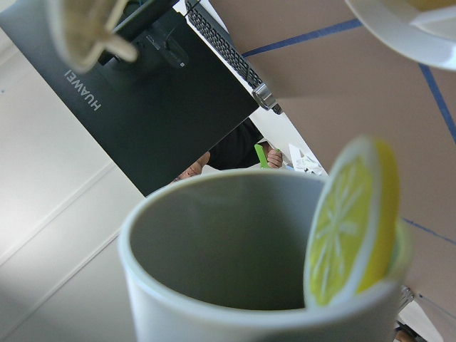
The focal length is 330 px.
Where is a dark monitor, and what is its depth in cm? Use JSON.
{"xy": [157, 110], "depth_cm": 70.0}
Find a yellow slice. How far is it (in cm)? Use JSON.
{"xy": [350, 242], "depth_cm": 11.4}
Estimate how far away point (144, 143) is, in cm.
69.1
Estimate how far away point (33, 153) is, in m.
2.286
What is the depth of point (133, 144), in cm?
68.9
